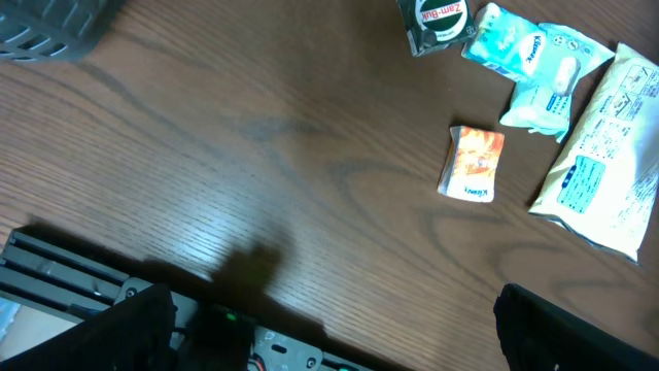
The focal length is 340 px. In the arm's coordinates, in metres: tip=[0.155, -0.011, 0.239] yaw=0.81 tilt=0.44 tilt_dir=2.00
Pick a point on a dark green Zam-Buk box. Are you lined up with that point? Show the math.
Dark green Zam-Buk box: pixel (438, 20)
Going straight down, the gripper lands at: (288, 205)
Gap right in the picture ≈ 0.143 m
Gap up in the picture ≈ 0.187 m
Picture right, in the arm's axes = (cos(yaw), sin(yaw)) = (cos(0.81), sin(0.81)) = (0.689, 0.724)
Picture up, in the arm's axes = (-sin(yaw), cos(yaw)) = (-0.724, 0.689)
Move = gap right * picture right + gap up * picture up = 0.143 * (0.689, 0.724) + 0.187 * (-0.724, 0.689) = (-0.037, 0.232) m
Goal = tip + move = (0.155, -0.011) + (-0.037, 0.232) = (0.118, 0.221) m
Length of the move = sqrt((-0.037)^2 + 0.232^2) = 0.235 m
Lined up (within 0.02 m)? 0.235 >= 0.02, so no
